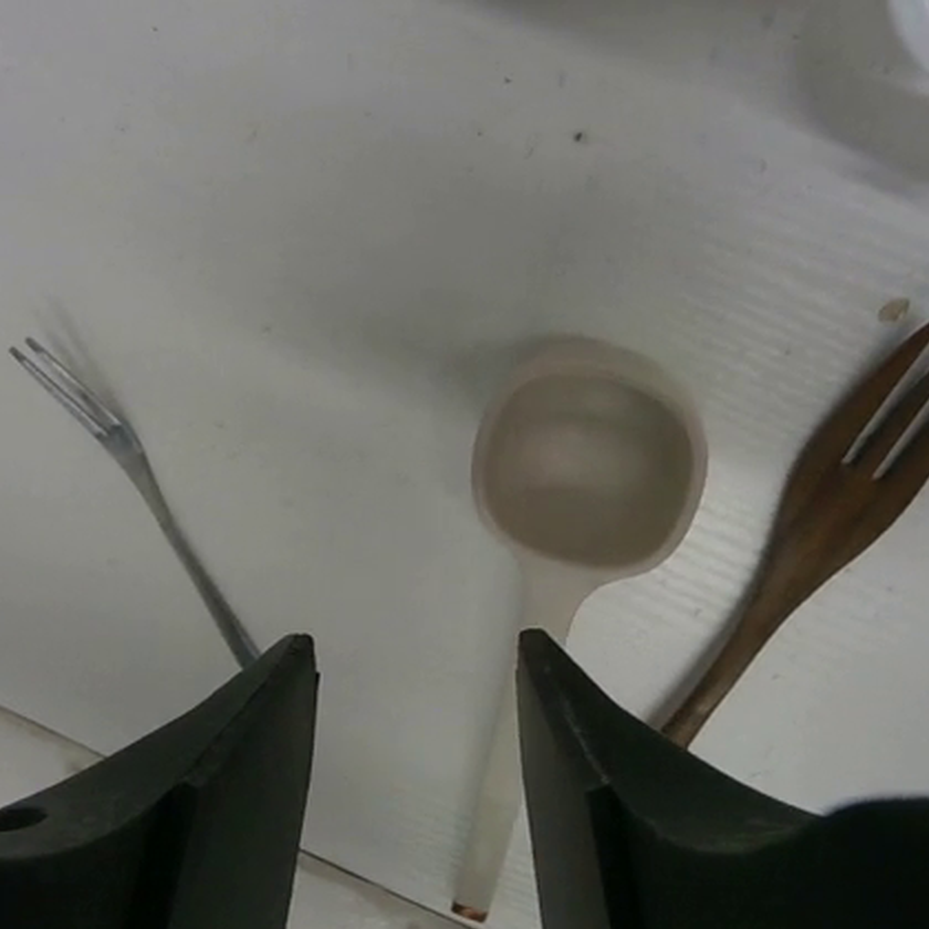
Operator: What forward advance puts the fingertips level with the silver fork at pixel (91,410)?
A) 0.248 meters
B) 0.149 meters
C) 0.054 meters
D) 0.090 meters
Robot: D
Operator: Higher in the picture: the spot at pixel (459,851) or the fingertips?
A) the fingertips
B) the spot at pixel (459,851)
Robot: A
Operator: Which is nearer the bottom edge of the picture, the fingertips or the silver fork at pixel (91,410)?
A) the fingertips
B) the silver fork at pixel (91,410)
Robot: A
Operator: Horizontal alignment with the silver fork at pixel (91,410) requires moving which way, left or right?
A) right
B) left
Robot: B
